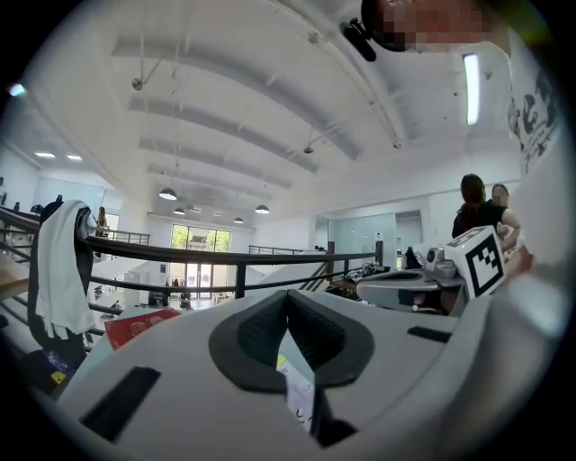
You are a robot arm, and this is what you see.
Question: how far is it the spot at (400, 198) to the spot at (218, 149)
A. 13.61 metres
B. 21.57 metres
C. 5.41 metres
D. 8.58 metres
Answer: C

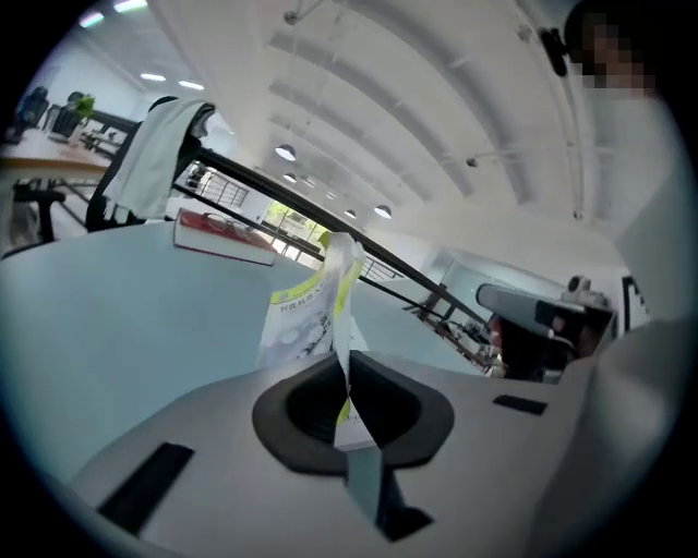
Question: how far is it the spot at (314, 123) to the spot at (224, 280)
A. 5.54 metres
B. 2.53 metres
C. 12.12 metres
Answer: A

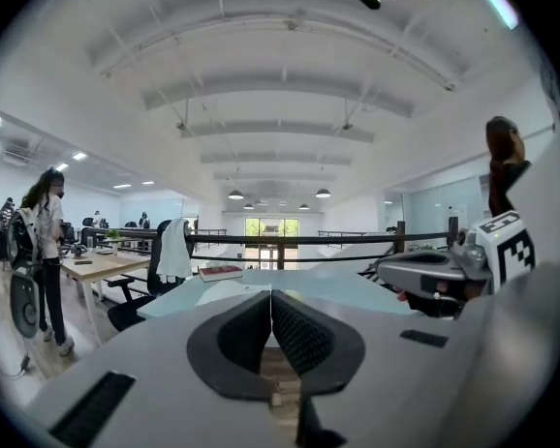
Question: how far is it the spot at (214, 286) to the spot at (385, 123)
A. 2.58 metres
B. 4.93 metres
Answer: B

